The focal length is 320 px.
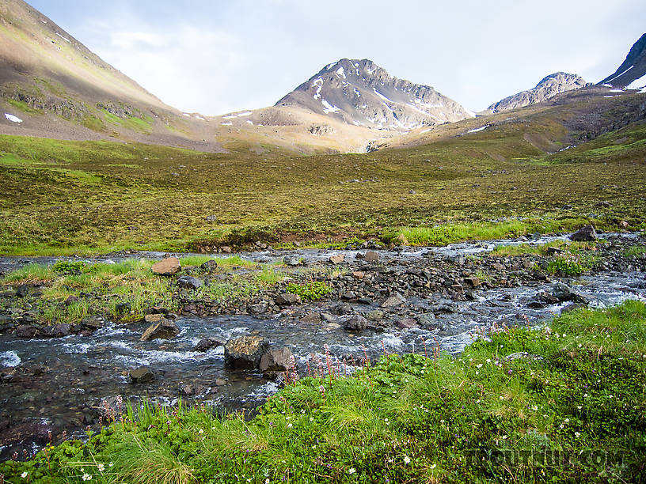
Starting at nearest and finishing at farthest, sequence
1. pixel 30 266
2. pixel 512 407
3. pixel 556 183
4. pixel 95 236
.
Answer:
pixel 512 407, pixel 30 266, pixel 95 236, pixel 556 183

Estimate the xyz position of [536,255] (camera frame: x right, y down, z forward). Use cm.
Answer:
(1227, 75, 1841)

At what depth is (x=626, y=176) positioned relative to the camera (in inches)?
1825

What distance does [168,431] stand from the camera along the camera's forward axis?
17.3 feet

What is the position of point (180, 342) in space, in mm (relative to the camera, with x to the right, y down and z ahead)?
(-4304, 3057, 9695)

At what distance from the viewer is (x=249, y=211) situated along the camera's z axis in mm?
39344

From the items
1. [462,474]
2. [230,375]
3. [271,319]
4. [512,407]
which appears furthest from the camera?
[271,319]

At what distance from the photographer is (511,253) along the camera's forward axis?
19.2m

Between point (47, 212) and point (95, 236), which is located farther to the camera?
point (47, 212)

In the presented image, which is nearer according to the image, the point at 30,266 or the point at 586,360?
the point at 586,360

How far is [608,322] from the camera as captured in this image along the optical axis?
756 cm

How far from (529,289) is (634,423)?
10294 millimetres

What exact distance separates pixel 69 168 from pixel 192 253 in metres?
55.9

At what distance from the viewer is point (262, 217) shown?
36125mm

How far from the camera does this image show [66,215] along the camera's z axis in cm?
3500

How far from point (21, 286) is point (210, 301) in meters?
9.38

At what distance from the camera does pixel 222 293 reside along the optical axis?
14.0m

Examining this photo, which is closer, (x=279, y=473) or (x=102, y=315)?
(x=279, y=473)

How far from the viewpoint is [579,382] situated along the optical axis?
527 centimetres

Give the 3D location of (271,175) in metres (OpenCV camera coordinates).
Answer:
(-10.52, -13.41, 64.94)

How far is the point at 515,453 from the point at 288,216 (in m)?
34.3

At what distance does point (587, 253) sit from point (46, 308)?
25.6m

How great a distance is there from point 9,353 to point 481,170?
81614 millimetres
